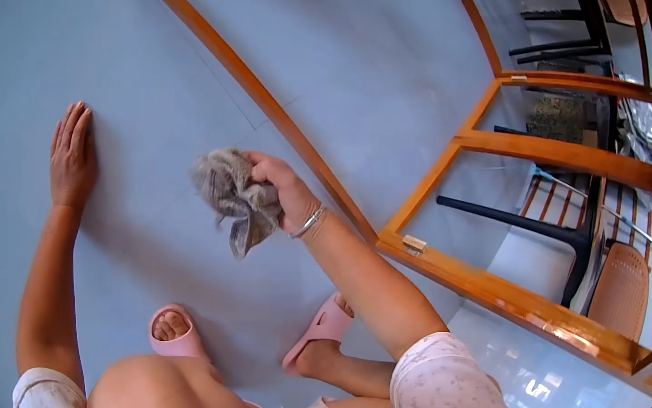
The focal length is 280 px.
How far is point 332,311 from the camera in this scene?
584mm

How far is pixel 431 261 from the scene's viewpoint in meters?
0.502

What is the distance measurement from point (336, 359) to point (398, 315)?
283mm

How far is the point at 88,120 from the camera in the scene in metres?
0.290

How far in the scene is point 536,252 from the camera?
36.24 inches

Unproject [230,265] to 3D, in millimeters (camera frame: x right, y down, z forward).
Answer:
(-177, 112, 492)

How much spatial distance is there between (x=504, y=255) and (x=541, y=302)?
833 mm

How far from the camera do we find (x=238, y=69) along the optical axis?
39.2cm

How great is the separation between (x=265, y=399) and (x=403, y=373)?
18.04 inches

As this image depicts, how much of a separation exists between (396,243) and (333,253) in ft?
0.904

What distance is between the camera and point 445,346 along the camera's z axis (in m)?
0.258

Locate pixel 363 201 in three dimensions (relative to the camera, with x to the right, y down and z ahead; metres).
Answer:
(0.173, -0.011, 1.271)

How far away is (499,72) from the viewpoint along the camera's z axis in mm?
804

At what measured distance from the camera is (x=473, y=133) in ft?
2.289

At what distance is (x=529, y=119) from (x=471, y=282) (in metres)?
1.164

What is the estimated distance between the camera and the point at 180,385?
0.165 meters

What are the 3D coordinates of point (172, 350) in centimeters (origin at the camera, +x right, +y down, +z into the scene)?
(-27.0, 25.5, 38.9)
